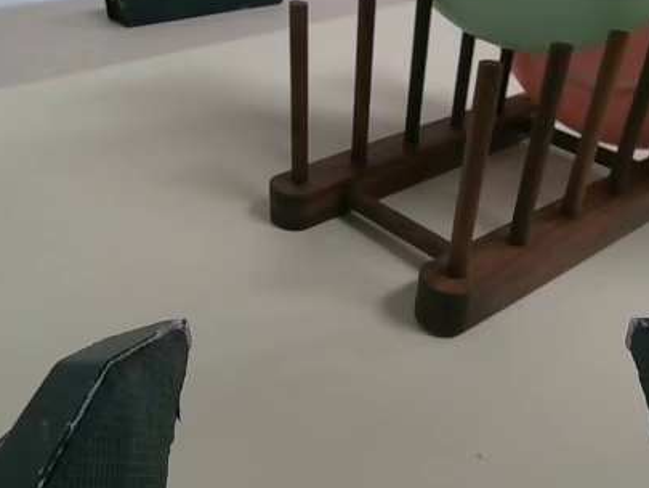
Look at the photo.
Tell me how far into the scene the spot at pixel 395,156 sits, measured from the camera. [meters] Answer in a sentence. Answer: Seen from the camera, the spot at pixel 395,156 lies at a depth of 0.324 m.
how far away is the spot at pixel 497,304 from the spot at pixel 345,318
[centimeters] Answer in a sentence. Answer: The real-world distance between the spot at pixel 345,318 and the spot at pixel 497,304 is approximately 5.9 cm.
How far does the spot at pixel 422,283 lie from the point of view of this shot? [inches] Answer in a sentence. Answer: The spot at pixel 422,283 appears at a camera distance of 9.1 in.
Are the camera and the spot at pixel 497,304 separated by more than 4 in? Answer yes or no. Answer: Yes.
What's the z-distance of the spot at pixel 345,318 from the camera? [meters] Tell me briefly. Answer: The spot at pixel 345,318 sits 0.240 m from the camera.
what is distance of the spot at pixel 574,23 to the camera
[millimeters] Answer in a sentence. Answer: The camera sees the spot at pixel 574,23 at a depth of 256 mm.
